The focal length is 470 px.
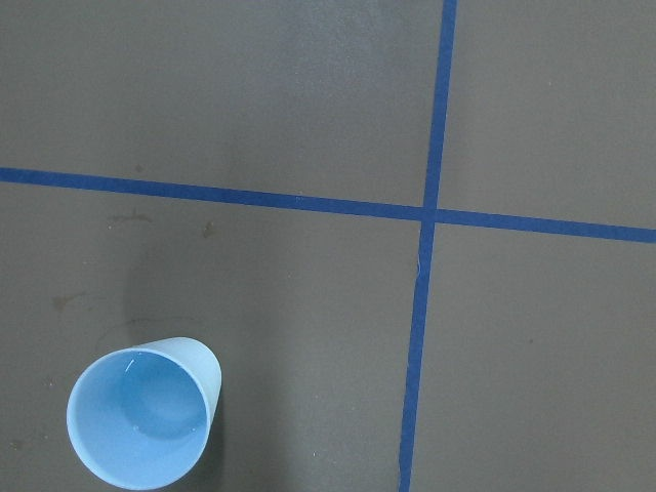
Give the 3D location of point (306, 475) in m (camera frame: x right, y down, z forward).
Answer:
(-0.015, 0.165, 0.338)

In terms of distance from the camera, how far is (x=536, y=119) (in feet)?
1.107

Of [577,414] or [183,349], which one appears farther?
[577,414]

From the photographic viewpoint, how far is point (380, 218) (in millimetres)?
336

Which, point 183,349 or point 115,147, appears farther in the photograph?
point 115,147

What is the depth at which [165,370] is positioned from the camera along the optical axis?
327mm

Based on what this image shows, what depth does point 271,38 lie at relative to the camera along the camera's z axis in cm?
33.3

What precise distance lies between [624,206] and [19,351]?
0.443 m

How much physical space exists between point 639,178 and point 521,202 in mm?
88

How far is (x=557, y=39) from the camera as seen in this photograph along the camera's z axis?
0.337 m

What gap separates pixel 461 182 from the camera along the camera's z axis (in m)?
0.337

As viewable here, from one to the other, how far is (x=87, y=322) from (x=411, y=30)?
1.012 ft

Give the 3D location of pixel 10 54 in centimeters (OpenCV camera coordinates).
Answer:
(-22.3, -13.3, 33.0)

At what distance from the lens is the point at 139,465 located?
271 mm

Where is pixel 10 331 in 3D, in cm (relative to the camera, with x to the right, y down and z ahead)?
(-22.4, 6.2, 33.2)

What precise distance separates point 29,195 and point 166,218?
0.320 feet

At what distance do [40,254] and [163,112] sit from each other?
0.132 meters

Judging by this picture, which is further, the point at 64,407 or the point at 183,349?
the point at 64,407

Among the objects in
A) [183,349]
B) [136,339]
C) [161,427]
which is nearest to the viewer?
[183,349]

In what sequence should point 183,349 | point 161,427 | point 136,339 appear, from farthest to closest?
1. point 136,339
2. point 161,427
3. point 183,349

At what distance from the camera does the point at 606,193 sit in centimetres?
33.9

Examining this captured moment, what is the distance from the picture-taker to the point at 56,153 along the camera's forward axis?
0.331 meters
